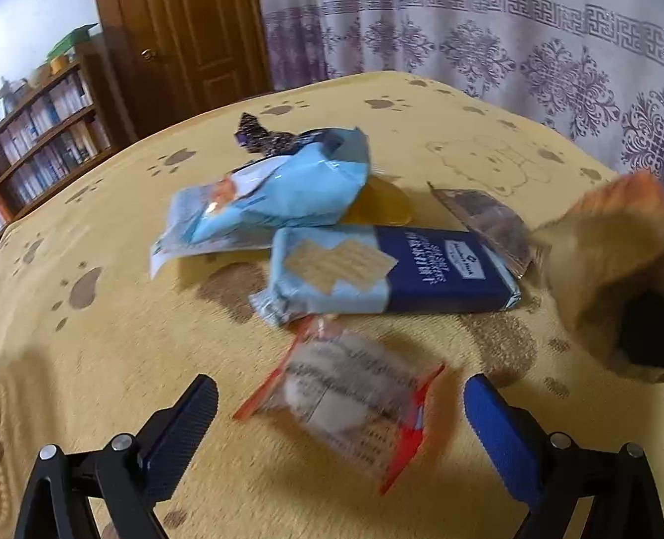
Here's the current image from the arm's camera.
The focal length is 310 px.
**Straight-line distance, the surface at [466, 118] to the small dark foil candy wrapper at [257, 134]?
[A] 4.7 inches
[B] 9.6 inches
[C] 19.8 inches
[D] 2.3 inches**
B

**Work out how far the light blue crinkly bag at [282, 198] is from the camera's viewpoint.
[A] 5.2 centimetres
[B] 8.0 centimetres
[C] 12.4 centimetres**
C

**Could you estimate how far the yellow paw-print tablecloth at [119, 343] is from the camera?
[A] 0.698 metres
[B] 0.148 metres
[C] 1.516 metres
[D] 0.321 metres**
B

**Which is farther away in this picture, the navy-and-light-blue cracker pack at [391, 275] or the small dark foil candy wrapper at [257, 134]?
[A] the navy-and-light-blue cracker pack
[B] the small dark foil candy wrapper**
B

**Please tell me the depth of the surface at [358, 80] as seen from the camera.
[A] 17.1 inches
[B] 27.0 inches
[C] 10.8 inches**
A

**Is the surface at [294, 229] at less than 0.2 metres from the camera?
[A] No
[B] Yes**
B

